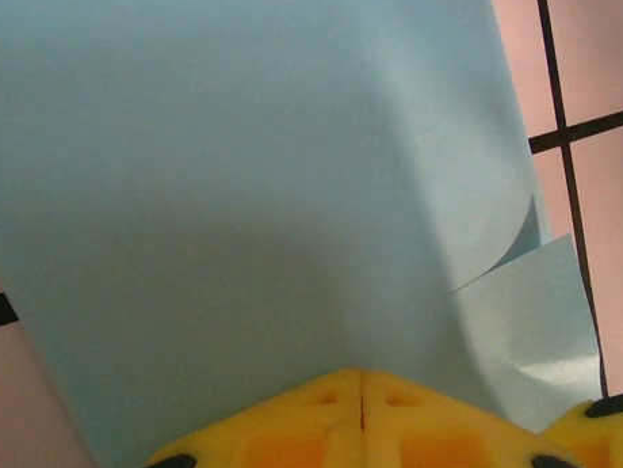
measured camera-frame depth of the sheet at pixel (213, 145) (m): 0.083
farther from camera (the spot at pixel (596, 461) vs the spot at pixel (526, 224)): spot at pixel (526, 224)
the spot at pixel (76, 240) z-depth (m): 0.074
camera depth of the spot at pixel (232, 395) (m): 0.086
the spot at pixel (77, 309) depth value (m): 0.075
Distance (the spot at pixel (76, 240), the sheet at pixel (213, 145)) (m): 0.024
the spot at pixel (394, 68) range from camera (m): 0.100
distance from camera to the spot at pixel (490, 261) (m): 0.115
